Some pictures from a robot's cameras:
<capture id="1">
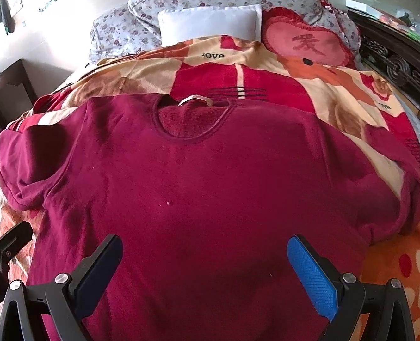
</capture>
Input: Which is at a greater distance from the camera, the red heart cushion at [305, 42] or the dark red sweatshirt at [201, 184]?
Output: the red heart cushion
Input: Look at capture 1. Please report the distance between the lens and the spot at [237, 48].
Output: 41.2 centimetres
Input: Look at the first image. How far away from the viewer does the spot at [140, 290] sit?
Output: 13.4 centimetres
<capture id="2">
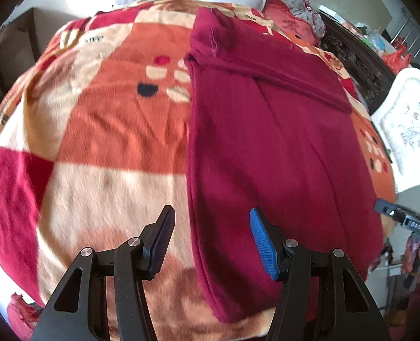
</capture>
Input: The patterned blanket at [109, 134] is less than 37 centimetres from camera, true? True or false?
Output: true
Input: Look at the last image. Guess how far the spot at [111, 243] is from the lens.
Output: 11.7 centimetres
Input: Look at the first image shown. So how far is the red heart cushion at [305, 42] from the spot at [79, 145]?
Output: 79.0 centimetres
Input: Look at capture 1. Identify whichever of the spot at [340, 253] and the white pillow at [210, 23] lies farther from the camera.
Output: the white pillow at [210, 23]
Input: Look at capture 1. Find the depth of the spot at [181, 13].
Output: 57.3 centimetres
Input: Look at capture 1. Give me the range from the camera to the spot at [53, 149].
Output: 21.6 centimetres
